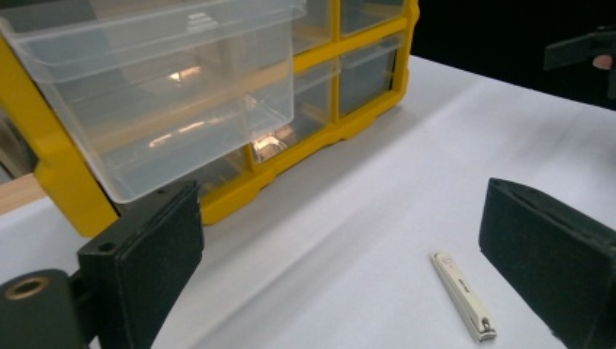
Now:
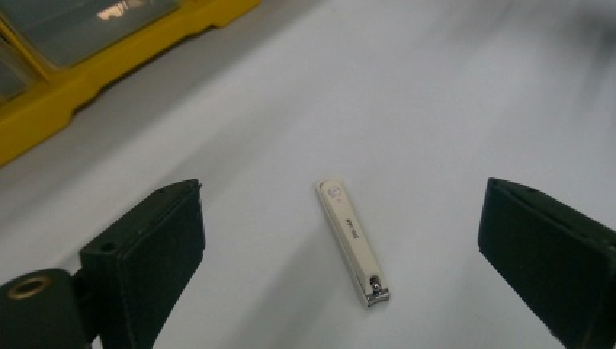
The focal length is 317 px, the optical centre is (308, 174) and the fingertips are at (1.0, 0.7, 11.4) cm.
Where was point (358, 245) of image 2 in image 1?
[470, 297]
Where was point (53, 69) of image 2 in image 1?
[256, 163]
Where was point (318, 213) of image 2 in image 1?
[434, 274]
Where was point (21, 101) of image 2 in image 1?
[236, 183]
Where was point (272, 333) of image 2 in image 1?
out of view
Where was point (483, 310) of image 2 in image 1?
out of view
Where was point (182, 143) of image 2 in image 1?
[331, 218]
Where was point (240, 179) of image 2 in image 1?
[375, 246]
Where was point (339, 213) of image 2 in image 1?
[452, 274]
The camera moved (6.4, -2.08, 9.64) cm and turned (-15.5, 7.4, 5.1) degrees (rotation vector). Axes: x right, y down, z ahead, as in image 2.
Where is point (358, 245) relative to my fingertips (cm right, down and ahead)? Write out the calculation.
Match in image 1: (470, 297)
Lens distortion: small
With the camera's turn undone = (470, 297) rotated by (15.5, -7.4, -5.1) degrees = (419, 191)
Parallax in x = 419 - 358 = 61 px
Pixels from centre = 419 - 308 = 111 px
Depth = (focal length × move right - pixels from centre × move ahead) / parallax = (317 × 6.4 - 111 × 9.64) / 61 = (2028.8 - 1070.04) / 61 = 958.76 / 61 = 15.7 cm
Right of the camera = (x - centre x) × depth / focal length = (358 - 308) × 15.7 / 317 = 2.5 cm
Down from the camera = (y - centre y) × depth / focal length = (245 - 174) × 15.7 / 317 = 3.5 cm
Offset = (right, down, depth) - fingertips = (2.5, 3.5, 15.7) - (1.0, 0.7, 11.4) = (1.5, 2.8, 4.3) cm
Between the fingers? no
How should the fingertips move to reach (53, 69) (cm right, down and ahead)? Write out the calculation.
Match in image 1: (256, 163)
Lens distortion: small
With the camera's turn undone = (256, 163) rotated by (15.5, -7.4, -5.1) degrees = (204, 79)
Parallax in x = 204 - 53 = 151 px
Pixels from centre = 204 - 308 = -104 px
Depth = (focal length × move right - pixels from centre × move ahead) / parallax = (317 × 6.4 - (-104) × 9.64) / 151 = (2028.8 - (-1002.56)) / 151 = 3031.36 / 151 = 20.1 cm
Right of the camera ≈ -16.4 cm
Down from the camera ≈ -6.8 cm
Offset = (right, down, depth) - fingertips = (-16.4, -6.8, 20.1) - (1.0, 0.7, 11.4) = (-17.4, -7.5, 8.7) cm
Between the fingers? no
